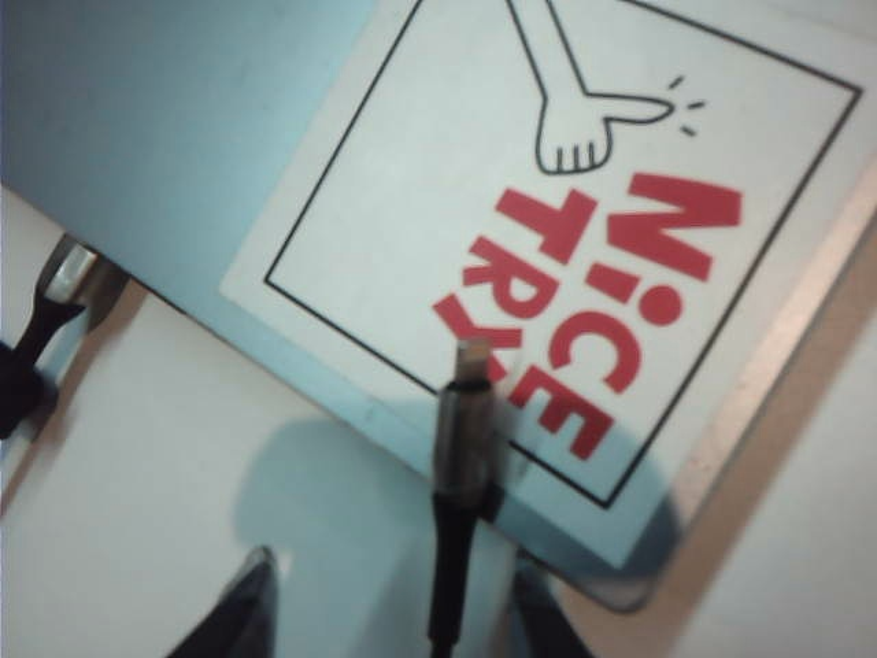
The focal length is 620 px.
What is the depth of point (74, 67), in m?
0.15
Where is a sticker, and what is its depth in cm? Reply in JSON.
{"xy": [574, 233], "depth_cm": 10.6}
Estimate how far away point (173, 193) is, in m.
0.13
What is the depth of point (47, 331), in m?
0.15
